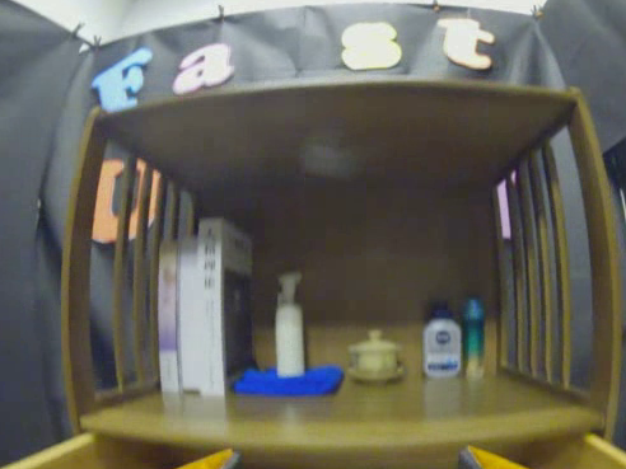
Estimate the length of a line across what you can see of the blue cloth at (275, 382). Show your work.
Real span ≈ 15.0 cm
Edges: (234, 384), (342, 379)
Span in pixels = √((342 - 234)² + (384 - 379)²) = 108 px
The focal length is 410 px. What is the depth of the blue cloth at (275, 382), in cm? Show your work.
Distance = focal length · real span / span in pixels = 410 · 15.0 / 108 = 56.9 cm
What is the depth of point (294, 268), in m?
0.693
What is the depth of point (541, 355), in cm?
51.3
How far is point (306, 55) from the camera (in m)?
0.965
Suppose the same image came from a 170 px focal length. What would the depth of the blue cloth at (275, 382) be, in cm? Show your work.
Distance = focal length · real span / span in pixels = 170 · 15.0 / 108 = 23.6 cm
